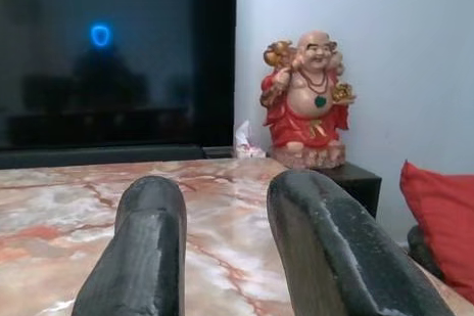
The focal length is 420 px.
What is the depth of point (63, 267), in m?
0.439
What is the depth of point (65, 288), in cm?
39.7
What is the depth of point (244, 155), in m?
1.506
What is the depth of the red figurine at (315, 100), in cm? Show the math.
True size: about 29.3 cm
Opposite edges: (266, 110), (351, 94)
Size in pixels = sqrt((351 - 266)^2 + (110 - 94)^2) = 86 px
Depth = focal length * true size / size in pixels = 420 * 29.3 / 86 = 143.1 cm
